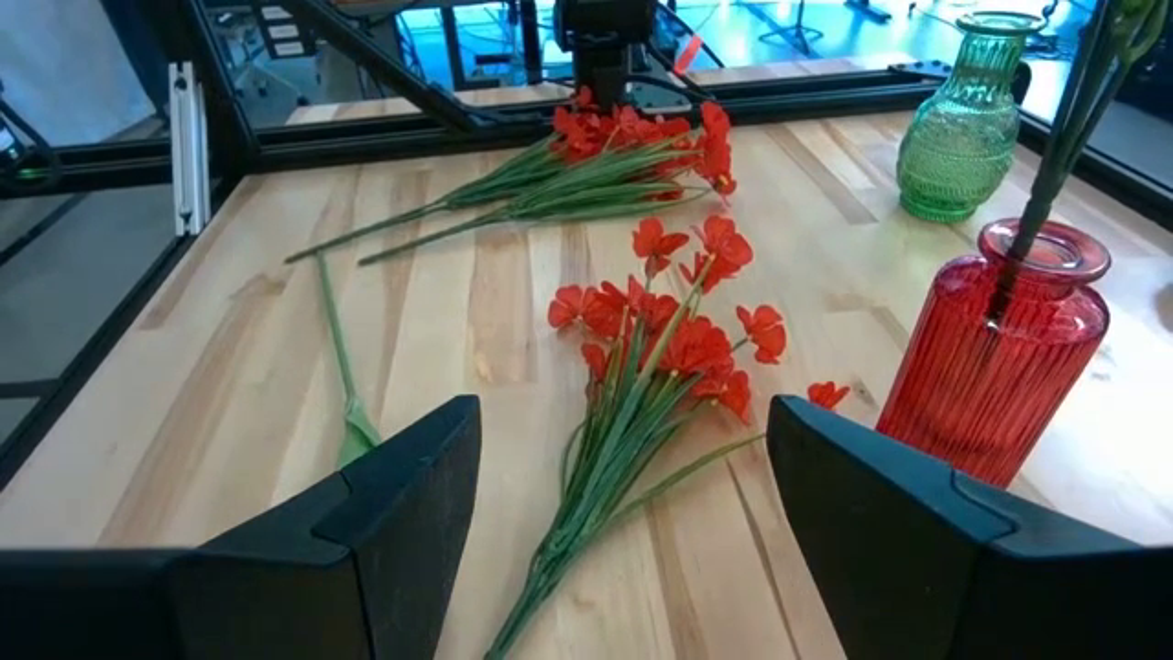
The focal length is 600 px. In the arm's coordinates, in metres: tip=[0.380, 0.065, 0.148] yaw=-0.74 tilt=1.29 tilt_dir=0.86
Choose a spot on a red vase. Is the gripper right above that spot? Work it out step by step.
Red vase: pixel (996, 358)
Where the gripper would land: below the image
Gap right in the image ≈ 0.121 m
Gap up in the image ≈ 0.072 m
Image right, in the arm's axes = (cos(yaw), sin(yaw)) = (cos(-0.74), sin(-0.74)) = (0.738, -0.674)
Image up, in the arm's axes = (-sin(yaw), cos(yaw)) = (0.674, 0.738)
Move = gap right × image right + gap up × image up = 0.121 × (0.738, -0.674) + 0.072 × (0.674, 0.738) = (0.138, -0.028) m
Goal = tip + move = (0.380, 0.065) + (0.138, -0.028) = (0.518, 0.037) m
Length of the move = √(0.138² + (-0.028)²) = 0.141 m
Lined up (within 0.02 m)? 0.141 ≥ 0.02, so no
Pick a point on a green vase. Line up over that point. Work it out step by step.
Green vase: pixel (963, 131)
Where the gripper would land: below the image
Gap right in the image ≈ 0.239 m
Gap up in the image ≈ 0.323 m
Image right, in the arm's axes = (cos(yaw), sin(yaw)) = (cos(-0.74), sin(-0.74)) = (0.738, -0.674)
Image up, in the arm's axes = (-sin(yaw), cos(yaw)) = (0.674, 0.738)
Move = gap right × image right + gap up × image up = 0.239 × (0.738, -0.674) + 0.323 × (0.674, 0.738) = (0.394, 0.077) m
Goal = tip + move = (0.380, 0.065) + (0.394, 0.077) = (0.774, 0.142) m
Length of the move = √(0.394² + 0.077²) = 0.401 m
Lined up to begin with (within 0.02 m)? 0.401 ≥ 0.02, so no
